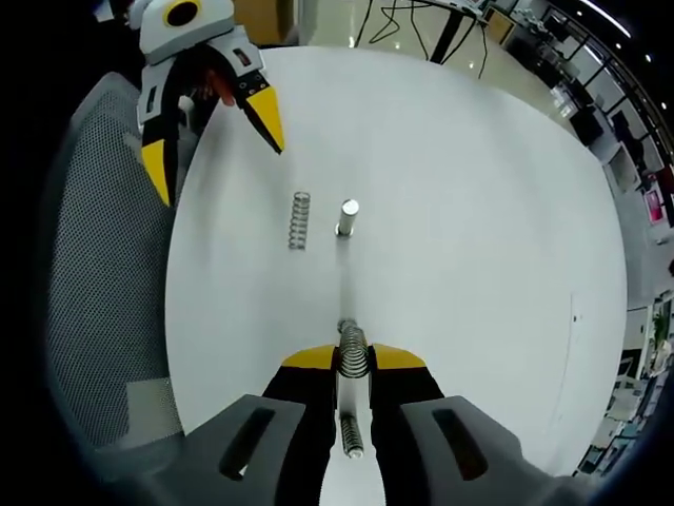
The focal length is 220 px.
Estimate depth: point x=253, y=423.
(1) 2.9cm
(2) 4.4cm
2
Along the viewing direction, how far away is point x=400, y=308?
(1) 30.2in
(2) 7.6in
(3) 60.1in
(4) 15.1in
2
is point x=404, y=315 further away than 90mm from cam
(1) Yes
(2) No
1
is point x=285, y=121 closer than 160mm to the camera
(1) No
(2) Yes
1
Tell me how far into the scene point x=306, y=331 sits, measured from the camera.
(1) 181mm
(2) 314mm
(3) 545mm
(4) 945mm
1
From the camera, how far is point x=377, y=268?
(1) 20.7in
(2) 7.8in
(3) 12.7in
2
